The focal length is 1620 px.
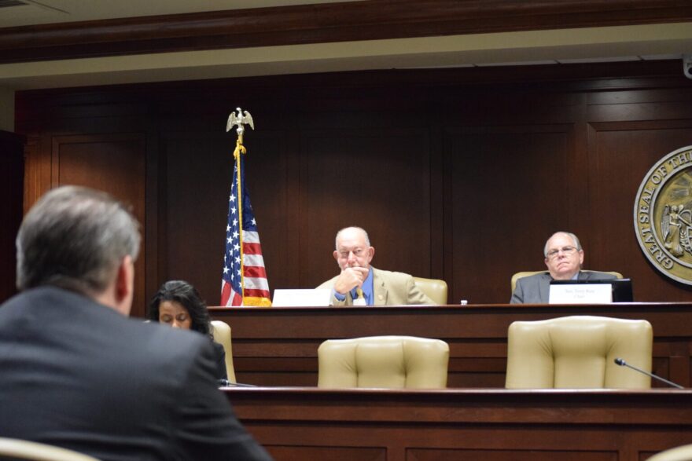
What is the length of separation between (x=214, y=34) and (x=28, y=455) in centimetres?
1039

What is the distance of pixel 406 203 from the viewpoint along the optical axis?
13.0 m

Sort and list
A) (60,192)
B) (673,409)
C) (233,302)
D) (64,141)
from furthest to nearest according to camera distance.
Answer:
(64,141), (233,302), (673,409), (60,192)

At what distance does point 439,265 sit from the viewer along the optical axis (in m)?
12.9

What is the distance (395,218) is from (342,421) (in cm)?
804

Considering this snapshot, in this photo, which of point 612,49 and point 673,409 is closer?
point 673,409

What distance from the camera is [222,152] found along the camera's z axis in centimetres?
1358

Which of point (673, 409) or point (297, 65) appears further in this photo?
point (297, 65)

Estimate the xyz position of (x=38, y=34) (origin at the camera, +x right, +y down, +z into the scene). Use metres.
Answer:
(-2.42, -1.55, 12.76)

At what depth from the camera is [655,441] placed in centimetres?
478

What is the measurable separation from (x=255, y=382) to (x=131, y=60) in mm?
4779

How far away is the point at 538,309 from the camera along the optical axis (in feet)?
27.0

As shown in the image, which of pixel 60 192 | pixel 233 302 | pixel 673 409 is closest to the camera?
pixel 60 192

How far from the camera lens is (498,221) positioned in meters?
12.8

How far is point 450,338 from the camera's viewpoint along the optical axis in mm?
8383

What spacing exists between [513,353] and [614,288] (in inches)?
76.5

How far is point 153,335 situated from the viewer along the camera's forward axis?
2243 millimetres

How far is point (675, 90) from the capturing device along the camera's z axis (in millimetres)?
12420

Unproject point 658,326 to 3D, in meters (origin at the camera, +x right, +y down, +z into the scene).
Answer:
(1.56, 0.48, 8.07)

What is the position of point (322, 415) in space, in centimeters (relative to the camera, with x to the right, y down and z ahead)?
(-7, 58, 510)

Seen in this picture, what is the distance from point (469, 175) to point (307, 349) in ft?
14.9

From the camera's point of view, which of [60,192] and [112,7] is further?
[112,7]

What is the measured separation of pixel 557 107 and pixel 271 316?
4.65 metres
